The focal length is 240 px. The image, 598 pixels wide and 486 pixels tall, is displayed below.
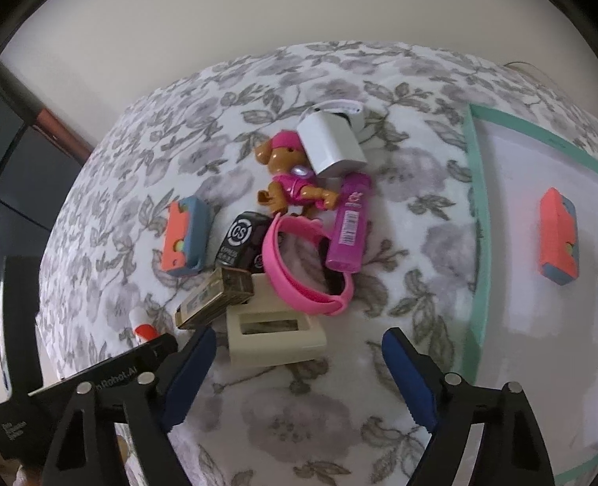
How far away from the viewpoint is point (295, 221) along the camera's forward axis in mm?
151

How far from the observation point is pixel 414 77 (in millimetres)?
219

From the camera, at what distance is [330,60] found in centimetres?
27.6

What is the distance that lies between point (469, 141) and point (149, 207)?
33.5cm

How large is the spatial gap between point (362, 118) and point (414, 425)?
0.779ft

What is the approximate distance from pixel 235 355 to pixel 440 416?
94 millimetres

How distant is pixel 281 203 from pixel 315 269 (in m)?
0.05

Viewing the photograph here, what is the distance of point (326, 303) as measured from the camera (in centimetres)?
12.6

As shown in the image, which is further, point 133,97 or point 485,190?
point 133,97

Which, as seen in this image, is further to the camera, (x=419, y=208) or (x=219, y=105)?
(x=219, y=105)

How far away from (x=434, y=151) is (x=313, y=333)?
0.17 m

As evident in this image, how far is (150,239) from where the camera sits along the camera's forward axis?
8.92 inches

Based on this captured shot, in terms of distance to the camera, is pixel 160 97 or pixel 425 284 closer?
pixel 425 284

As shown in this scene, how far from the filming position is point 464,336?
11.6 cm

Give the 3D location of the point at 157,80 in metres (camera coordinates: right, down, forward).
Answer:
(-0.408, -0.490, 0.503)

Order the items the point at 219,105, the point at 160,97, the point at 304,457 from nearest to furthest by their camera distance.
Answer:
the point at 304,457
the point at 219,105
the point at 160,97

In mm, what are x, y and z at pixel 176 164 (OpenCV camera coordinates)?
(-153, -101, 267)

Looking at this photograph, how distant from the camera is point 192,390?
0.07 m

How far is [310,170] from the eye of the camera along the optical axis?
0.16 m

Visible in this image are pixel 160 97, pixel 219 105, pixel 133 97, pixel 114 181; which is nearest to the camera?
pixel 219 105

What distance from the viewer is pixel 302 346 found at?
11.7 cm

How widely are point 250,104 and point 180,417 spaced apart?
321mm

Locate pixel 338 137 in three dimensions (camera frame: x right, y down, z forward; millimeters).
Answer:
(27, -73, 155)
